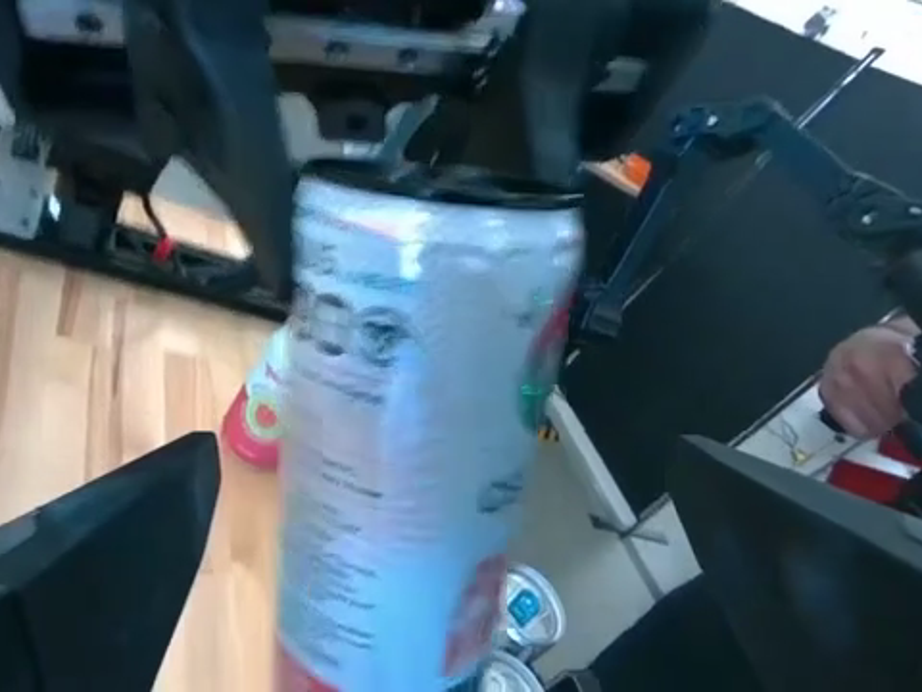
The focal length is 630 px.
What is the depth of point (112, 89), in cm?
17.3
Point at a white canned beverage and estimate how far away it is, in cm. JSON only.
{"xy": [436, 268], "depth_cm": 10.6}
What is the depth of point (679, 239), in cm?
255.4
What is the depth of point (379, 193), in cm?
10.9
